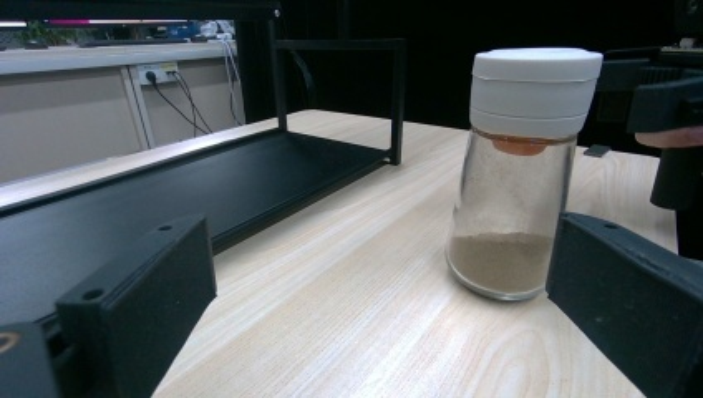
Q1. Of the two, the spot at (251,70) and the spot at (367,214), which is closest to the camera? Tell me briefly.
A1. The spot at (367,214), it seems.

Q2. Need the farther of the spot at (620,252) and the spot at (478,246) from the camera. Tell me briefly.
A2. Looks like the spot at (478,246).

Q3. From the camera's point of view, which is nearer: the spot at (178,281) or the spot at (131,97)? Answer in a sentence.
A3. The spot at (178,281) is nearer the lens.

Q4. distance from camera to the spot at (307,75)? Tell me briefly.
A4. Roughly 142.8 centimetres from the viewpoint.

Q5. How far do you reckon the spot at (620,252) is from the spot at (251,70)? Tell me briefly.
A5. approx 151.6 centimetres

